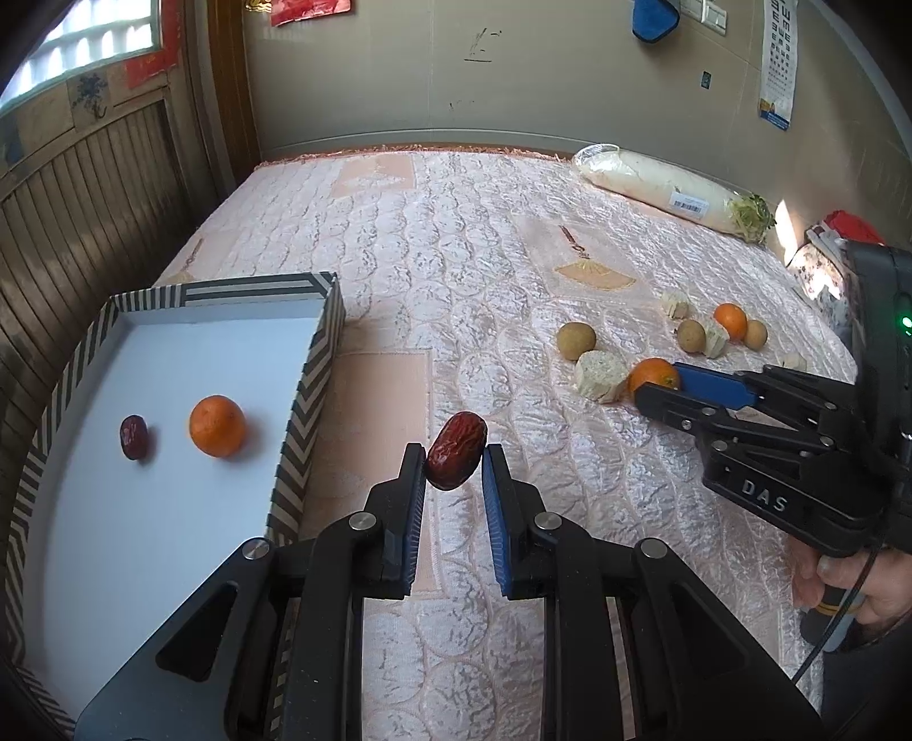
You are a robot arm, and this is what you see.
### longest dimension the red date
0.029 m

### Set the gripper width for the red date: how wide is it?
0.017 m

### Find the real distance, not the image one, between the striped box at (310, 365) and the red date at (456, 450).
0.084 m

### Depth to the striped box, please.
0.156 m

